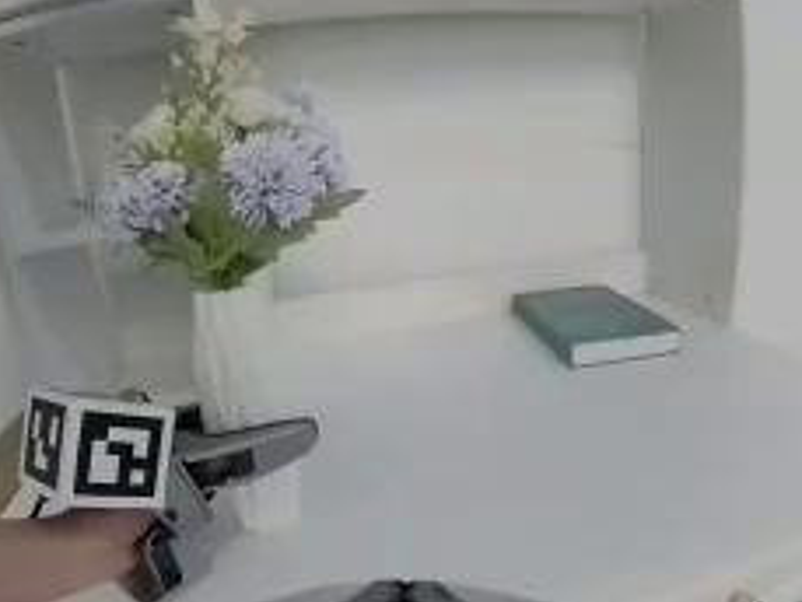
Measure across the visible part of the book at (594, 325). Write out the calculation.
Actual size ≈ 20.1 cm
Edge pixels: (532, 331), (668, 320)
Size in pixels = √((668 − 532)² + (331 − 320)²) = 136 px
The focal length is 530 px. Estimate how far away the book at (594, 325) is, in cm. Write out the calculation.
Depth = focal length × actual size ÷ size in pixels = 530 × 20.1 ÷ 136 = 78.3 cm
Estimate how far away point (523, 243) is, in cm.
91.5
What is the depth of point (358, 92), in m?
0.78
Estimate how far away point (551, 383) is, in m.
0.65
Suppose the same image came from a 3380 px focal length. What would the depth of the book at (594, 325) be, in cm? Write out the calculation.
Depth = focal length × actual size ÷ size in pixels = 3380 × 20.1 ÷ 136 = 499.5 cm
